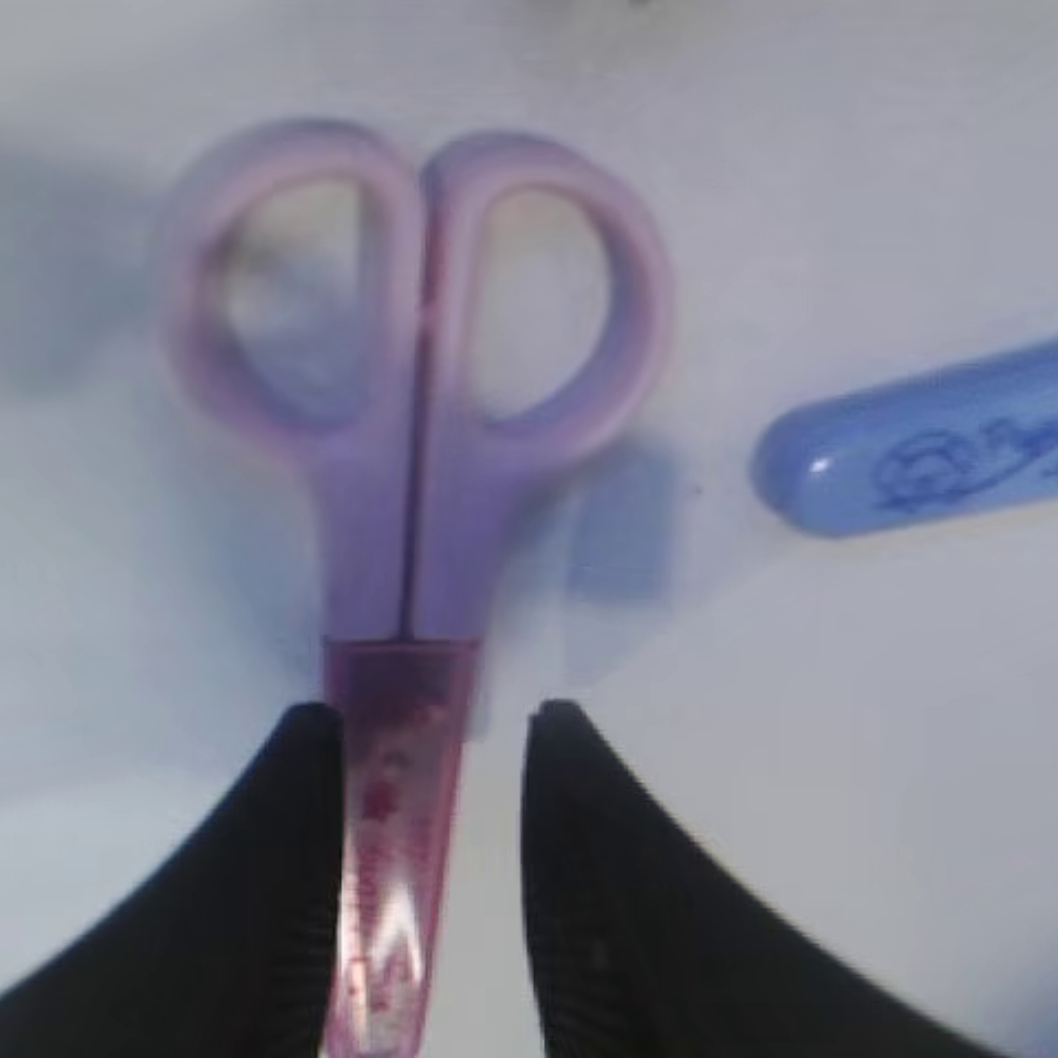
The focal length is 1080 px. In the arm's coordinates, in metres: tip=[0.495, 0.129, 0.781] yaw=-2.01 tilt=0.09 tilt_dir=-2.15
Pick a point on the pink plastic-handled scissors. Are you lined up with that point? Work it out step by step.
Pink plastic-handled scissors: at (422, 479)
Spot straight below the gripper: (429, 748)
Error right in the picture ≈ -0.001 m
Error up in the picture ≈ 0.034 m
Picture right, in the arm's axes = (cos(yaw), sin(yaw)) = (cos(-2.01), sin(-2.01)) = (-0.425, -0.905)
Picture up, in the arm's axes = (-sin(yaw), cos(yaw)) = (0.905, -0.425)
Move = error right × picture right + error up × picture up = -0.001 × (-0.425, -0.905) + 0.034 × (0.905, -0.425) = (0.031, -0.014) m
Goal = tip + move = (0.495, 0.129) + (0.031, -0.014) = (0.526, 0.115) m
Length of the move = √(0.031² + (-0.014)²) = 0.034 m
Lined up (within 0.02 m)? 0.034 ≥ 0.02, so no
